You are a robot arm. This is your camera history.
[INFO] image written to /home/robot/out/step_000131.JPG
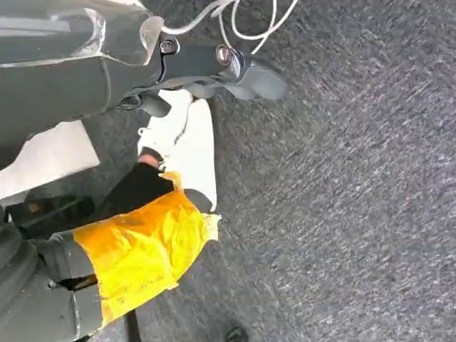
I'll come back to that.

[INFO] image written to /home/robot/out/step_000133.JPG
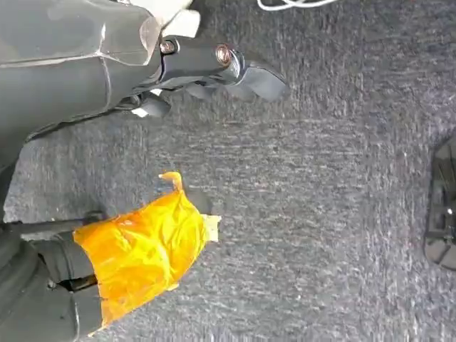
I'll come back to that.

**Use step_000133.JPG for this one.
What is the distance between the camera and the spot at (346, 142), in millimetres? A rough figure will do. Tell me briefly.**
Roughly 612 millimetres.

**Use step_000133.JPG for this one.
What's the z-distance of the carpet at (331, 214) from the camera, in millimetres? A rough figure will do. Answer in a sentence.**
It's roughly 622 millimetres from the lens.

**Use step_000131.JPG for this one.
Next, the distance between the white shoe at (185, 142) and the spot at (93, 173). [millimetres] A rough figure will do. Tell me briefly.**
Somewhere around 511 millimetres.

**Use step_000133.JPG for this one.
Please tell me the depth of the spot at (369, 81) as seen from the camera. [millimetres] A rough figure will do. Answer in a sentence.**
It's roughly 597 millimetres from the lens.

